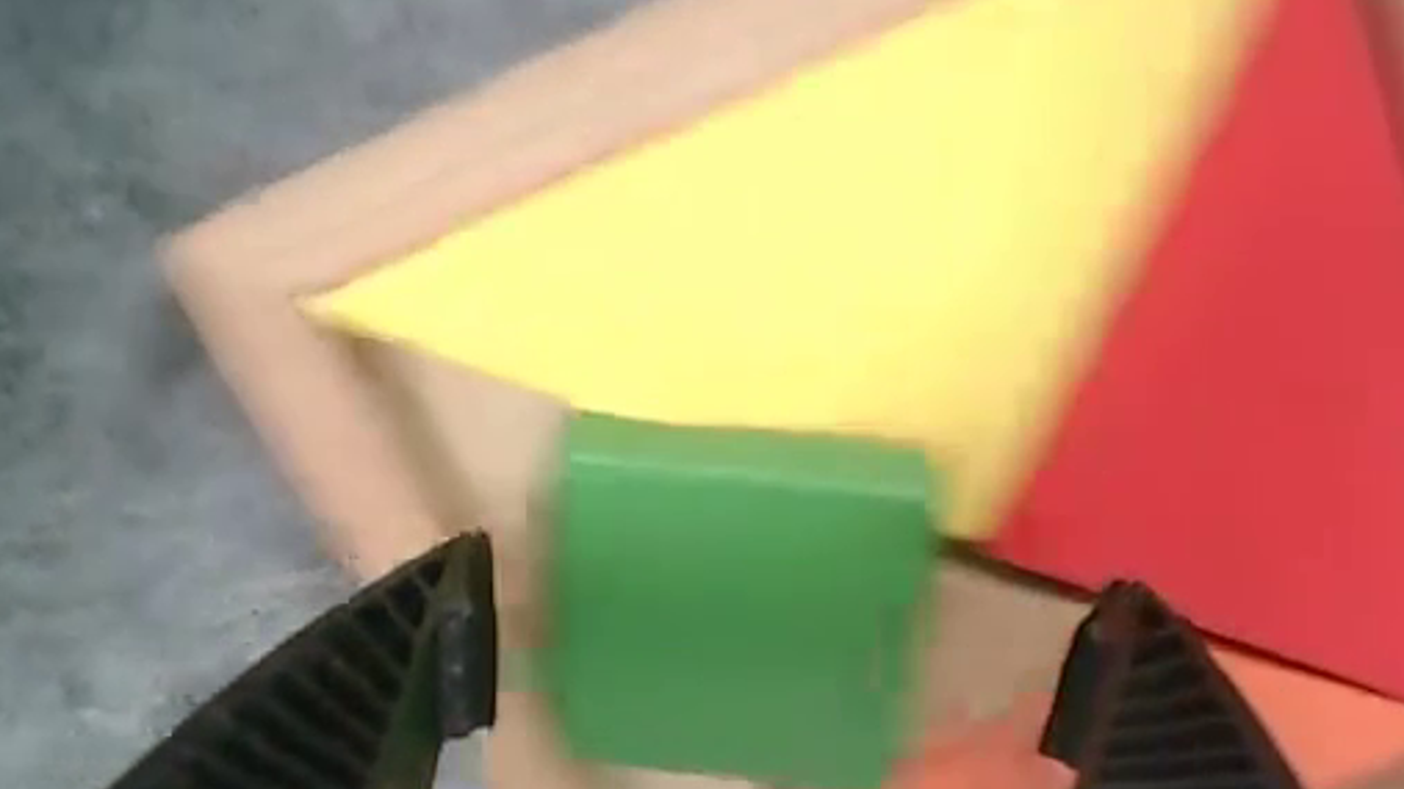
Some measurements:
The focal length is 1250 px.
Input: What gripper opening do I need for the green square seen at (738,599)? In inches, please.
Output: That'd be about 1.4 in.
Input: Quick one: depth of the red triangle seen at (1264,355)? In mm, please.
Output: Looks like 122 mm.
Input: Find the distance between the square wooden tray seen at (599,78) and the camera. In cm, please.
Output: Maybe 11.2 cm.
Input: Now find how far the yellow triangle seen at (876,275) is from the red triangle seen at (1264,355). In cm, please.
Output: Looks like 3.9 cm.
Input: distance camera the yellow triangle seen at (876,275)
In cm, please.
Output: Somewhere near 11.8 cm.
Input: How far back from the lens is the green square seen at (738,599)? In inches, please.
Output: The depth is 4.8 in.
